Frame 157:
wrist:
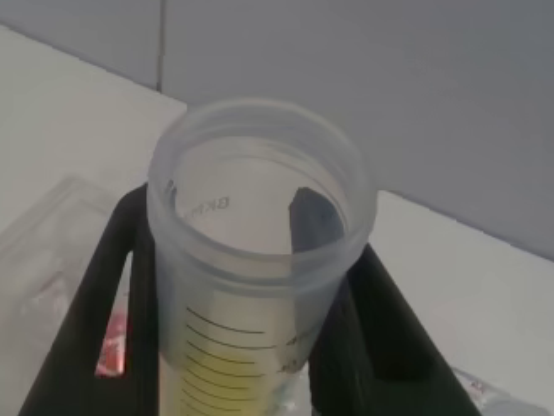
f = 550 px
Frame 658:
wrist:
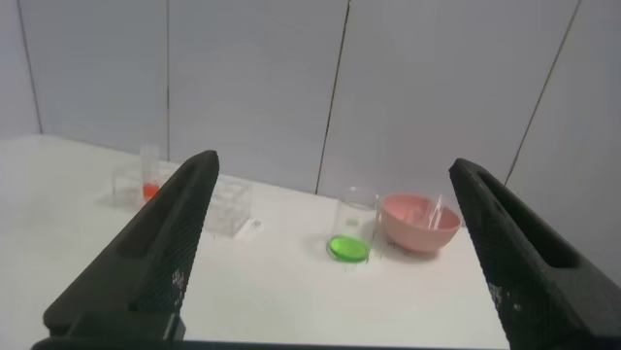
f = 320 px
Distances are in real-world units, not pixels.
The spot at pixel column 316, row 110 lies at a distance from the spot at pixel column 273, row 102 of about 10.2 cm.
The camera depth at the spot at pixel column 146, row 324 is 6.1 cm.
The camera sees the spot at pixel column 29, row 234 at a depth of 49.4 cm.
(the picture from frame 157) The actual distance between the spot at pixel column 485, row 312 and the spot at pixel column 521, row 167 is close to 9.2 cm.
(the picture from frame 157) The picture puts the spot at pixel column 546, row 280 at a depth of 38.8 cm.
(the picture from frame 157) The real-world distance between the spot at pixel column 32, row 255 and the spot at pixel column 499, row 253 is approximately 30.8 cm.
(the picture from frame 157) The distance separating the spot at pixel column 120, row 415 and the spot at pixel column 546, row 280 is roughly 37.3 cm.
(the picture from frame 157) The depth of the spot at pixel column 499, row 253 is 39.7 cm.
